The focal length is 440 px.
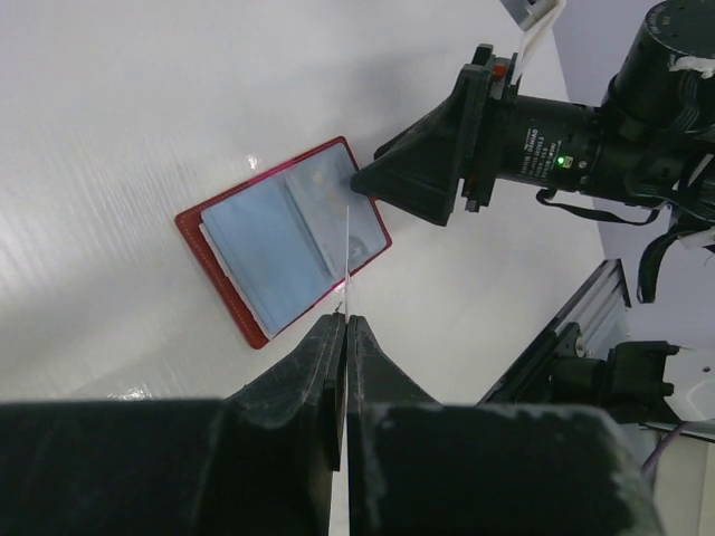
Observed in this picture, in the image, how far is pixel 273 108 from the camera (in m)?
0.323

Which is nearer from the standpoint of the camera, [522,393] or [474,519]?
[474,519]

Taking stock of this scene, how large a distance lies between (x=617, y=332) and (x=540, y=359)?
0.292 meters

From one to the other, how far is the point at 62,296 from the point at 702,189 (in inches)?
14.26

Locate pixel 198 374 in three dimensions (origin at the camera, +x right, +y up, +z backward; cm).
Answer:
(-10.3, -6.6, -28.0)

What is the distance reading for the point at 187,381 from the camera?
27.5 cm

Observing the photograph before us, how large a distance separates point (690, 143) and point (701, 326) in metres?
0.617

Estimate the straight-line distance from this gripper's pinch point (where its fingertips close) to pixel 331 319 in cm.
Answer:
1.9

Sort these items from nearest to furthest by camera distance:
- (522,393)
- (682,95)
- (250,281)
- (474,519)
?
(474,519), (682,95), (250,281), (522,393)

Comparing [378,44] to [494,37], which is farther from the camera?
[494,37]

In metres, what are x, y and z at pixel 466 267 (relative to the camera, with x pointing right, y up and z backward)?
(0.117, 0.006, -0.468)

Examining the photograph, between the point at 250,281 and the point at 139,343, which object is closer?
the point at 139,343

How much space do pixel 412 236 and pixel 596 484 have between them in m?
0.390

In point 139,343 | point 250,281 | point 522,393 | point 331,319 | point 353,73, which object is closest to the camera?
point 331,319

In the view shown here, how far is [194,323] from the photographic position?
11.02 inches

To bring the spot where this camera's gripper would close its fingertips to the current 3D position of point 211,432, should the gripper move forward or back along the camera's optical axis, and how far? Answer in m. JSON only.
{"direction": "back", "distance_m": 0.117}

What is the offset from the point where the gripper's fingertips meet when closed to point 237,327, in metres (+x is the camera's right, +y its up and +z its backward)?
(-0.078, -0.021, -0.148)

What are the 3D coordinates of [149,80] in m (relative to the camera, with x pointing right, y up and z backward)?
(-0.129, 0.119, -0.267)

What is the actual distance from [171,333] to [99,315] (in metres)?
0.041

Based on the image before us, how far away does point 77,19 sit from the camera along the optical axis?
24.4cm

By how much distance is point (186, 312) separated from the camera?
0.907 feet

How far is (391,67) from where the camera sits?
40.7cm

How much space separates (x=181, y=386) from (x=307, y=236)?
13.6 centimetres

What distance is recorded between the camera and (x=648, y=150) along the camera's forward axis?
0.809ft

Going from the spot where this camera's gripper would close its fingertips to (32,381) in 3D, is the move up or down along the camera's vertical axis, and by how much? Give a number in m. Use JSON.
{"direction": "down", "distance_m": 0.041}

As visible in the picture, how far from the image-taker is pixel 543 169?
0.898 feet

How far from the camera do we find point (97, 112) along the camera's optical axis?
249mm
